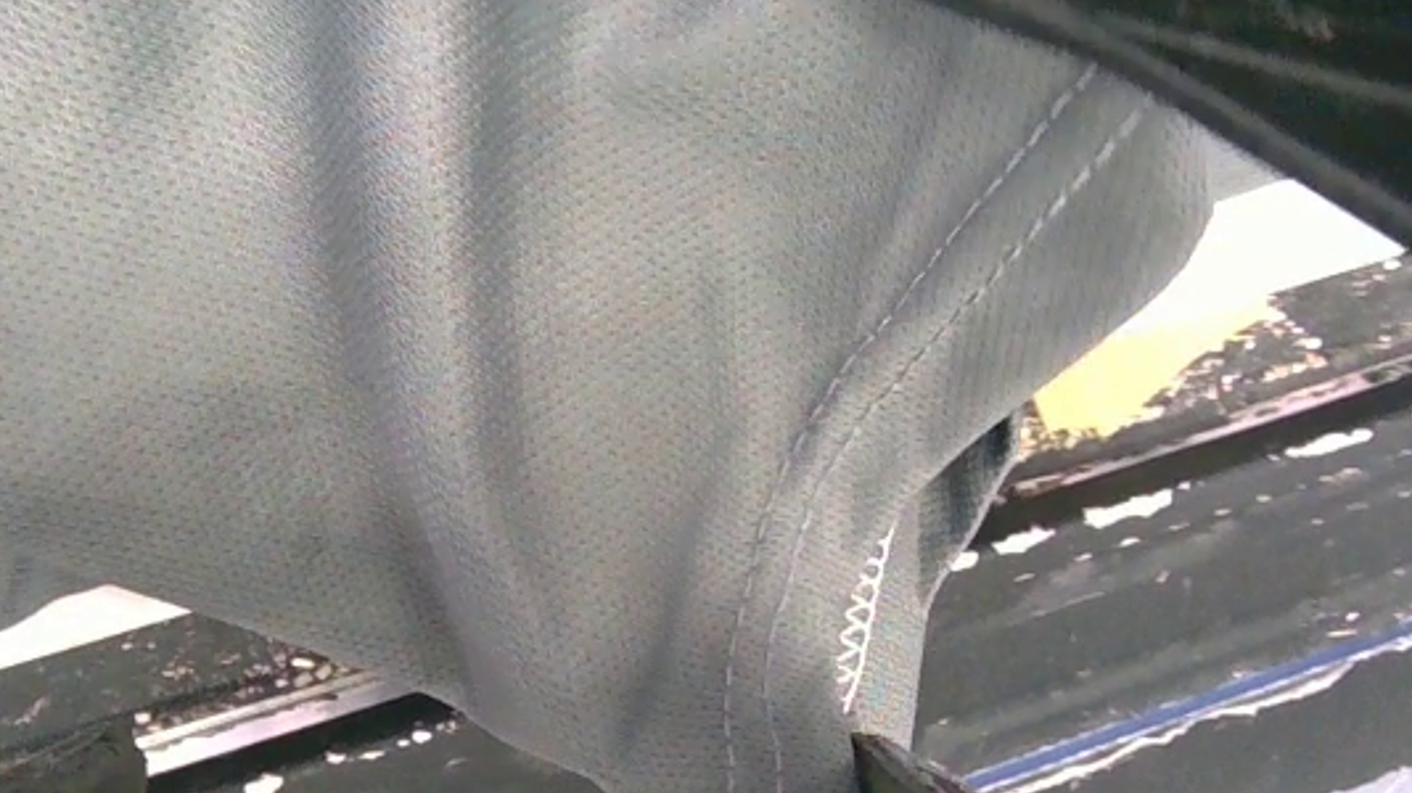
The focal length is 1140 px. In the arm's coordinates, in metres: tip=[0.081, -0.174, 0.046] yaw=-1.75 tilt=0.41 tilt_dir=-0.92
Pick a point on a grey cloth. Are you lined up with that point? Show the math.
Grey cloth: pixel (445, 286)
Where the gripper would land: (477, 713)
Error right in the image: about 0.000 m
Error up in the image: about 0.057 m
Image right, in the arm's axes = (cos(yaw), sin(yaw)) = (cos(-1.75), sin(-1.75)) = (-0.178, -0.984)
Image up, in the arm's axes = (-sin(yaw), cos(yaw)) = (0.984, -0.178)
Move = error right * image right + error up * image up = 0.000 * (-0.178, -0.984) + 0.057 * (0.984, -0.178) = (0.056, -0.010) m
Goal = tip + move = (0.081, -0.174) + (0.056, -0.010) = (0.137, -0.184) m
Distance to move = sqrt(0.056^2 + (-0.010)^2) = 0.057 m
Lined up (within 0.02 m)? 0.057 >= 0.02, so no
